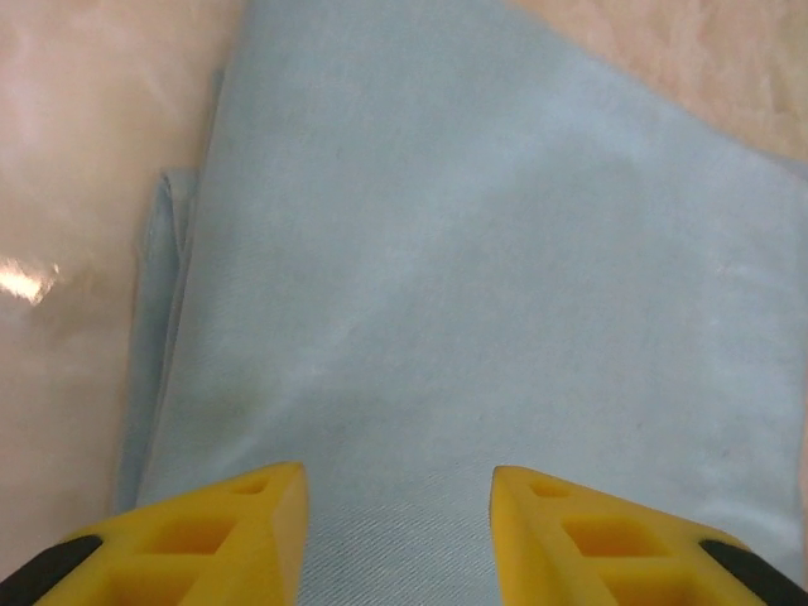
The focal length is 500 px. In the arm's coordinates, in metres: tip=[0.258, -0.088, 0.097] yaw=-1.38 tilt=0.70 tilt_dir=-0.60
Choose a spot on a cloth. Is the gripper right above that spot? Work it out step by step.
Cloth: at (475, 258)
Where the gripper would land: (276, 417)
Offset right in the picture ≈ 0.083 m
Offset up in the picture ≈ 0.056 m
Picture right, in the arm's axes = (cos(yaw), sin(yaw)) = (cos(-1.38), sin(-1.38)) = (0.190, -0.982)
Picture up, in the arm's axes = (-sin(yaw), cos(yaw)) = (0.982, 0.190)
Move = offset right × picture right + offset up × picture up = 0.083 × (0.190, -0.982) + 0.056 × (0.982, 0.190) = (0.071, -0.071) m
Target = tip + move = (0.258, -0.088) + (0.071, -0.071) = (0.329, -0.159) m
Distance to move = √(0.071² + (-0.071)²) = 0.100 m
Lined up (within 0.02 m)? 0.100 ≥ 0.02, so no
